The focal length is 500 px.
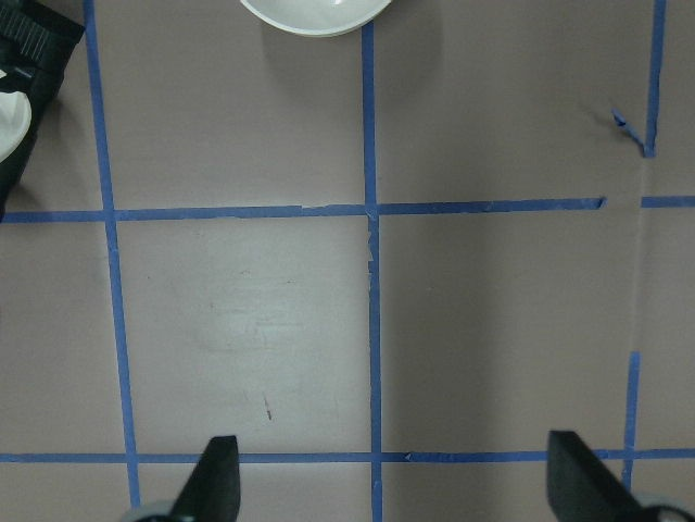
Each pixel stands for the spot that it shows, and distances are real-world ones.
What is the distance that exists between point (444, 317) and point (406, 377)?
68 millimetres

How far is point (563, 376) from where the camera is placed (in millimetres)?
469

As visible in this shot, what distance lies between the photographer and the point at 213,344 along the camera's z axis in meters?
0.475

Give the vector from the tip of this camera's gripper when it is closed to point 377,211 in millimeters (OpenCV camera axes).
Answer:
(12, -104, 291)

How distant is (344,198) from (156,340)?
0.223 metres

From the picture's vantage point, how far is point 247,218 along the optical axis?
1.496ft

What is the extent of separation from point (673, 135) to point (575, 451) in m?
0.407

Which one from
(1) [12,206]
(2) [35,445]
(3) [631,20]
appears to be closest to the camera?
(3) [631,20]

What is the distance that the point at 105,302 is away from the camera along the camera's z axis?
47.2 cm

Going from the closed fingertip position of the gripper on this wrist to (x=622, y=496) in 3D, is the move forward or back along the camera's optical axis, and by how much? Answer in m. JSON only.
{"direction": "back", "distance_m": 0.049}

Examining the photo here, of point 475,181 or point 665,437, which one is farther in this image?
point 665,437

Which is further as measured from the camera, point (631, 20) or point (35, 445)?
point (35, 445)

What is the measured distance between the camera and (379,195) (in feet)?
1.473

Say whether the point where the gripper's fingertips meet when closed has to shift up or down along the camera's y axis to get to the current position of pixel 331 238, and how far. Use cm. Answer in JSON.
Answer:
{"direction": "up", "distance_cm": 8.0}

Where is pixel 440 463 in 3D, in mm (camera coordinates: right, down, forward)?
(87, 194, 487)

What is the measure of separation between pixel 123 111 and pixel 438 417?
0.401m

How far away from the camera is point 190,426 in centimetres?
48.9

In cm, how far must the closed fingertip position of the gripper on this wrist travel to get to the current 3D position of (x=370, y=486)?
37.1

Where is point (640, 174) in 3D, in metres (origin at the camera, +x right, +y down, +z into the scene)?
(0.253, -0.077, 0.439)

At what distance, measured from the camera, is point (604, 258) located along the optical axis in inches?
17.74

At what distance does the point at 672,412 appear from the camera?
47.1 centimetres

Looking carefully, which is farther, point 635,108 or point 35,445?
point 35,445

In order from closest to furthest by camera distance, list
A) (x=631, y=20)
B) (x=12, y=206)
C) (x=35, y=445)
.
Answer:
(x=631, y=20), (x=12, y=206), (x=35, y=445)

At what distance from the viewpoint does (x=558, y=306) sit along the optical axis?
1.506ft

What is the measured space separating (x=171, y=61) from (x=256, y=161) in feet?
0.367

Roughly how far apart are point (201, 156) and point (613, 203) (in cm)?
36.6

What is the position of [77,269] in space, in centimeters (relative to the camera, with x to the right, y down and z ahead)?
(-25.3, 0.6, 46.8)
